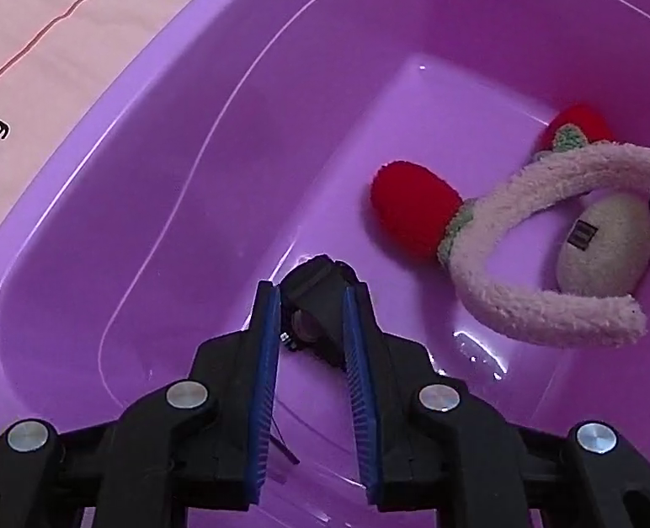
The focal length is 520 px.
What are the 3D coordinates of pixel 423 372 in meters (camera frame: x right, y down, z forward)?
(0.018, 0.020, 0.093)

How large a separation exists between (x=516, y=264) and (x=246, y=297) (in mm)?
173

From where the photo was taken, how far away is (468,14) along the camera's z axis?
0.322 metres

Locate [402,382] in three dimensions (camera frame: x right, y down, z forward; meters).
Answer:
(0.014, 0.021, 0.090)

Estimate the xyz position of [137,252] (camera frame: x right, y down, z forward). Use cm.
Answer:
(-7.1, -0.3, 18.8)

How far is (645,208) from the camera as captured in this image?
25.5 cm

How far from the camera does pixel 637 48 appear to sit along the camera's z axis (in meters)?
0.270

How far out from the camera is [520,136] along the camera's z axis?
354 millimetres

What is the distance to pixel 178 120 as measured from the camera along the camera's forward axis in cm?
17.3

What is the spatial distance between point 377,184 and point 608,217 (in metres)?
0.144

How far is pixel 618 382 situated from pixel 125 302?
0.828 feet

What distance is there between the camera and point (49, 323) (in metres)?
0.150

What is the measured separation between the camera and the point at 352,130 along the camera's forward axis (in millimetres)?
342

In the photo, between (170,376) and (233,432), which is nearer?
(233,432)

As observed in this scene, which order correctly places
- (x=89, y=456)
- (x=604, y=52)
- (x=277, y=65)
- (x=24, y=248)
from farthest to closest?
(x=604, y=52), (x=277, y=65), (x=24, y=248), (x=89, y=456)

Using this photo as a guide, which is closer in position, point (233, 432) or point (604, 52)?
point (233, 432)

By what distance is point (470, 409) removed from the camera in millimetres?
80

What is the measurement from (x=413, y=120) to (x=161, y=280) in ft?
0.745

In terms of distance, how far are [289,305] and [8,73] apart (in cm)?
32.5

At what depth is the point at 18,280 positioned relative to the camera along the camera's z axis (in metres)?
0.131

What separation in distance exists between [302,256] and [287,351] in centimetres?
6.0

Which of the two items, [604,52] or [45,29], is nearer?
[604,52]

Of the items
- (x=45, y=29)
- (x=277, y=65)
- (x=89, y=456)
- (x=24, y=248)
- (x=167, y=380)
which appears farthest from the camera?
(x=45, y=29)
